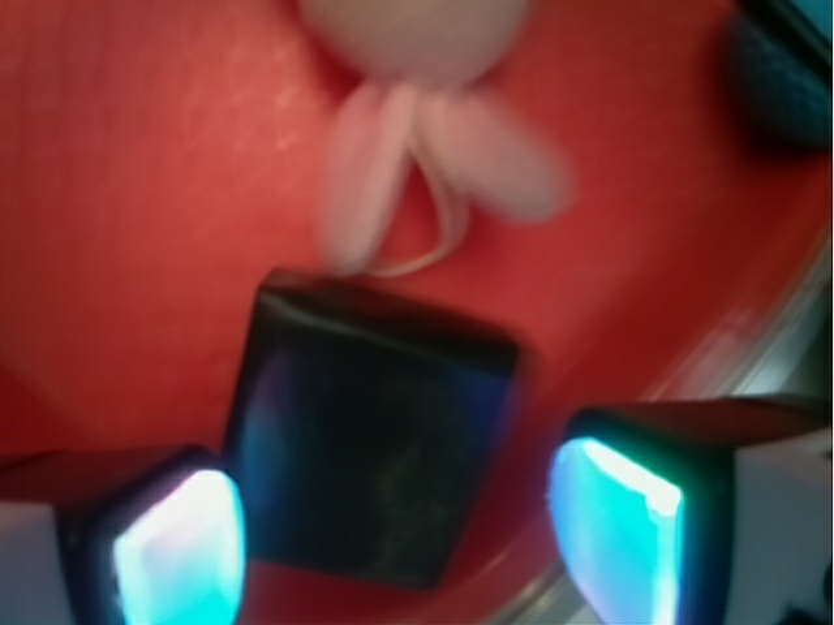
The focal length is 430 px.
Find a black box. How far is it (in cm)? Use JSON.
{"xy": [370, 423], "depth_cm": 6.7}
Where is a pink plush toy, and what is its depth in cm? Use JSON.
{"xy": [418, 93], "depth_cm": 6.6}
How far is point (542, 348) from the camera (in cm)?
9.4
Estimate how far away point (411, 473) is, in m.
0.069
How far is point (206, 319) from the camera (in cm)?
8.4
